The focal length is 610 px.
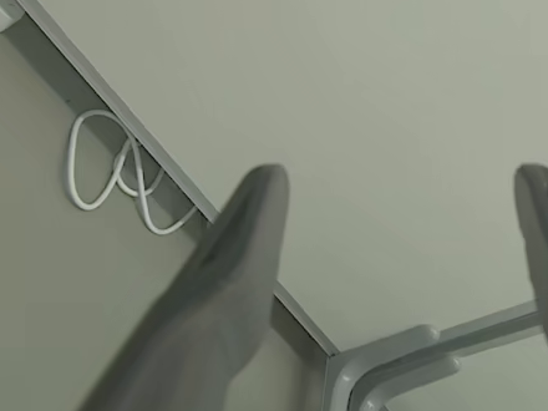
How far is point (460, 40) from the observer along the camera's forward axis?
645 mm

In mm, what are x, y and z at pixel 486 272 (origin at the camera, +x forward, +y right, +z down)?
(844, 301, 99)

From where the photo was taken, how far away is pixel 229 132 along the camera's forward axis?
2.592 feet

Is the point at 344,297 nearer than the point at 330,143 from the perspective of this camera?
No

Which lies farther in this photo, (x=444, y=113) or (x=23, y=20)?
(x=23, y=20)

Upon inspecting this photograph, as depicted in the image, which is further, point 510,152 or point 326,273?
point 326,273

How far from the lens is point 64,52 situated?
0.766 m

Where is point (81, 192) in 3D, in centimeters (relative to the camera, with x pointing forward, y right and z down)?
(80.7, -22.4, -1.9)

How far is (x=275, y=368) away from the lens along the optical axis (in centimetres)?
99.4

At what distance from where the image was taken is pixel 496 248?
2.663 ft

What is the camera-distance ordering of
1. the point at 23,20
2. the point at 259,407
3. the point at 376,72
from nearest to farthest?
1. the point at 376,72
2. the point at 23,20
3. the point at 259,407

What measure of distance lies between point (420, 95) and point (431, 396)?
57.4 centimetres

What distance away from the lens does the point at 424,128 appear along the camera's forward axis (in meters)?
0.724

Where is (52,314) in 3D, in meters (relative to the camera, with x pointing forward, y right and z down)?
(0.718, -0.223, 0.111)

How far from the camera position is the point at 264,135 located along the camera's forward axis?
78.1 cm

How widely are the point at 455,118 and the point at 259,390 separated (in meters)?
0.498

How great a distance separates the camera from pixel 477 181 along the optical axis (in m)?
0.752

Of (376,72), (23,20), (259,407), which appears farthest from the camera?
(259,407)

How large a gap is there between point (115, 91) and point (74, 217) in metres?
0.156

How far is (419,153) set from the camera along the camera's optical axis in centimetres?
74.7

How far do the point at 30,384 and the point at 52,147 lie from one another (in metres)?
0.273

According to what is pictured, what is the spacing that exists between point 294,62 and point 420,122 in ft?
0.546

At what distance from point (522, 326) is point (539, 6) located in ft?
1.674
